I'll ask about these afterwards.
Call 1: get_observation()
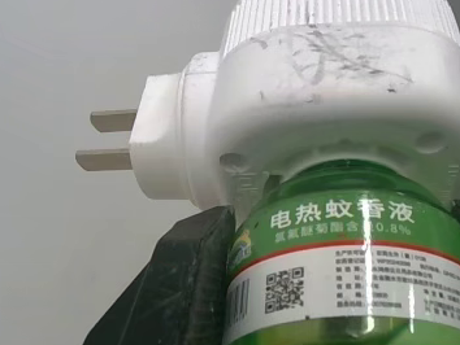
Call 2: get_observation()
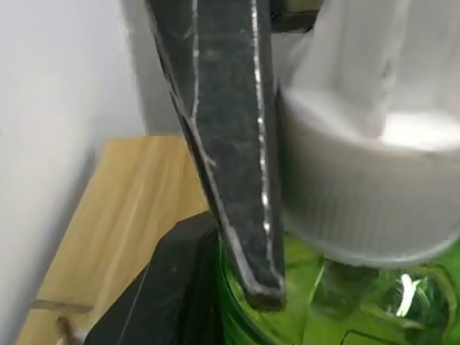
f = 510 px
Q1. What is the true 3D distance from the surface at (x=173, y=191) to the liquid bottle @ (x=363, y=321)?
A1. 46.6 centimeters

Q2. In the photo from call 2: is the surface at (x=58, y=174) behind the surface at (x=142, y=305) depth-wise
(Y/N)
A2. Y

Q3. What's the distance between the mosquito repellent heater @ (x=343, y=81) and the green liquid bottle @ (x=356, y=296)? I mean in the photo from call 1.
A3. 3.4 centimeters

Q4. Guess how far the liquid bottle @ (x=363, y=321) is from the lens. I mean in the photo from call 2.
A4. 5.9 centimeters

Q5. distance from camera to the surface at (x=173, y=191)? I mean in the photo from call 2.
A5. 52.0 centimeters

